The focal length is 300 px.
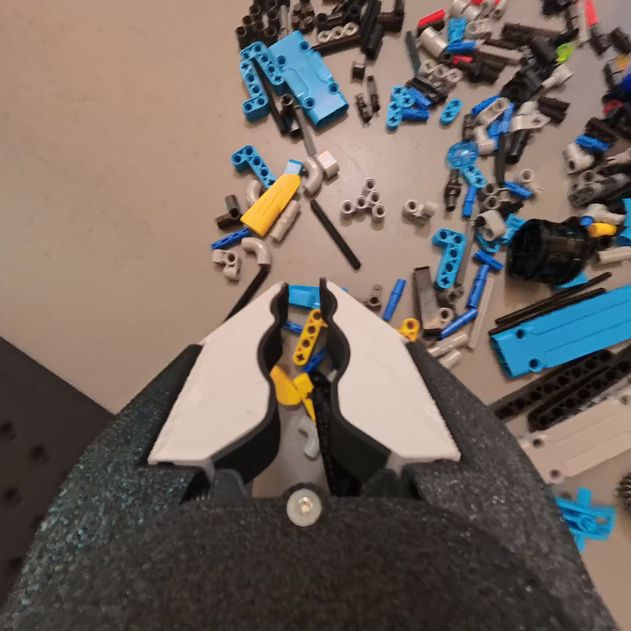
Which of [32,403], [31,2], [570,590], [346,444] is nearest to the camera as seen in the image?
[570,590]

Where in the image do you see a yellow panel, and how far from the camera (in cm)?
[271, 204], 16.8 cm

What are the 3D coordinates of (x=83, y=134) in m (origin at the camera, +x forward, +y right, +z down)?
(0.185, -0.145, -0.113)

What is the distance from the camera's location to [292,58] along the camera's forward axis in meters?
0.177

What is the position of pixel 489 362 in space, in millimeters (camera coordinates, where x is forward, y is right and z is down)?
(164, 93, 26)

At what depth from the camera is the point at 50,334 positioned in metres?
0.173

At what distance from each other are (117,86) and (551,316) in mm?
287

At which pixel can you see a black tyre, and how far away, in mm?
(548, 251), 141 mm

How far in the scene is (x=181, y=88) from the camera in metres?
0.186

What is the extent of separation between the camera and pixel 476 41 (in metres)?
0.176

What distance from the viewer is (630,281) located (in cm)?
16.5

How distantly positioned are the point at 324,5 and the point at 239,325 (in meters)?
0.217

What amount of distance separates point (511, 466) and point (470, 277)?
0.416 feet

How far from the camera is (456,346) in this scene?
15.8 centimetres

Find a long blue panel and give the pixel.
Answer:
[579,328]

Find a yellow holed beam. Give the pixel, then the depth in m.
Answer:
(308, 338), 0.160 m

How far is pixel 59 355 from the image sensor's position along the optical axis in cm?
17.2

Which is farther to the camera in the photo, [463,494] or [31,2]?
[31,2]

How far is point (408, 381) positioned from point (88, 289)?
0.188 m

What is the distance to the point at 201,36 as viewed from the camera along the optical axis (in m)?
0.189
